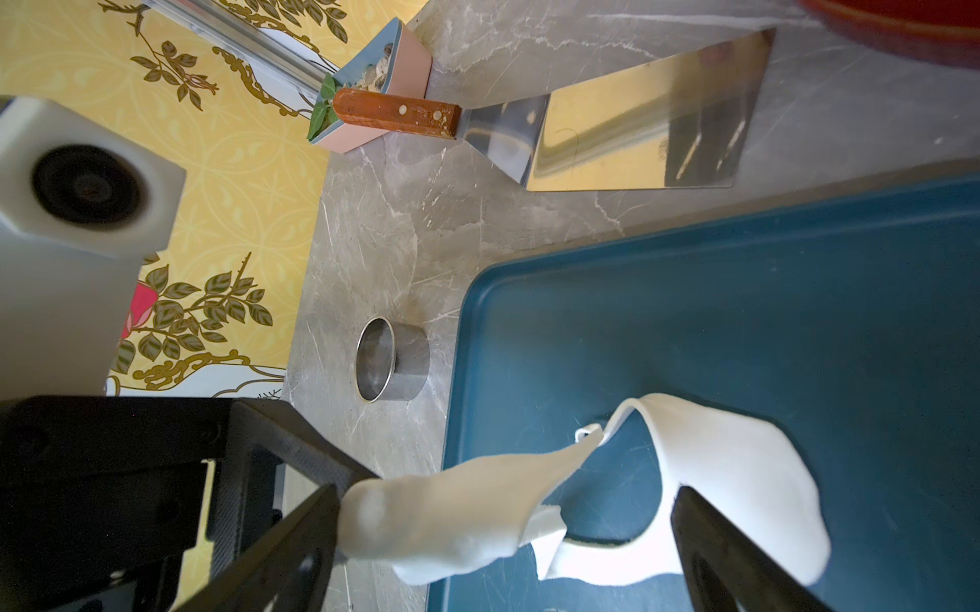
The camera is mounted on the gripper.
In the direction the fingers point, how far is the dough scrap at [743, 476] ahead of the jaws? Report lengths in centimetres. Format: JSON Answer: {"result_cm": 2.8}
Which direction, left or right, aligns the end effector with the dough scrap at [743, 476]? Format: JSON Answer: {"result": "right"}
